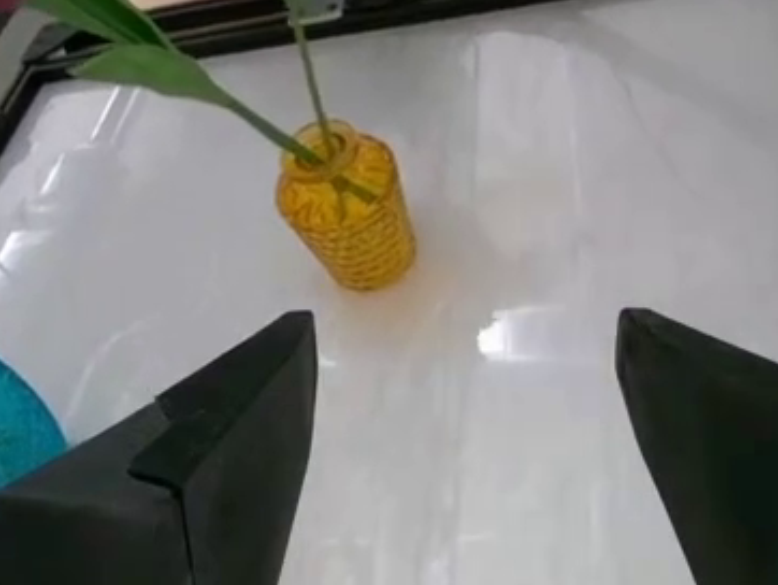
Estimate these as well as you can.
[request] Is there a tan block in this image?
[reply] nope
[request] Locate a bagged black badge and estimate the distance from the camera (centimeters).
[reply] No bagged black badge in view, so I can't say.
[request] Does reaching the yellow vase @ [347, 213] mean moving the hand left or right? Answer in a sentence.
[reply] The answer is left.
